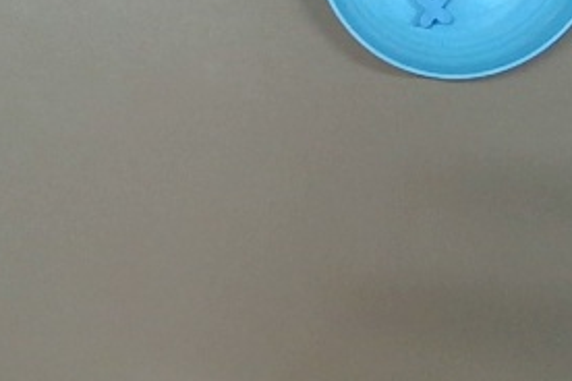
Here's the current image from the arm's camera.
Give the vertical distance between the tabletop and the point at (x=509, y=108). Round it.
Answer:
0 centimetres
